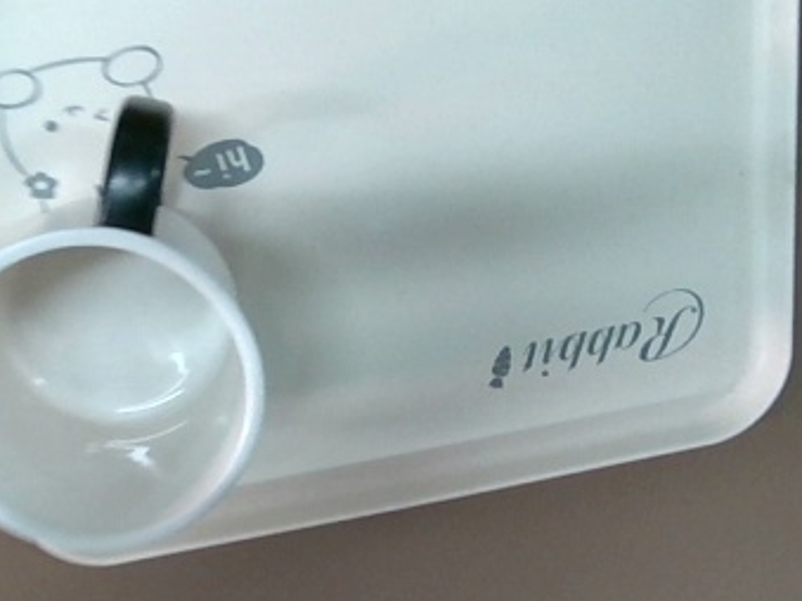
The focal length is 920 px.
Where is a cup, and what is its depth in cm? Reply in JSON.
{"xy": [86, 382], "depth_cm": 34.0}
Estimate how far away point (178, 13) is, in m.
0.301
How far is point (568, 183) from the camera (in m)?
0.334
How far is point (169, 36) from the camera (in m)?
0.304
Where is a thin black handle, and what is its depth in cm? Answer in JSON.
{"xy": [145, 124], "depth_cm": 25.0}
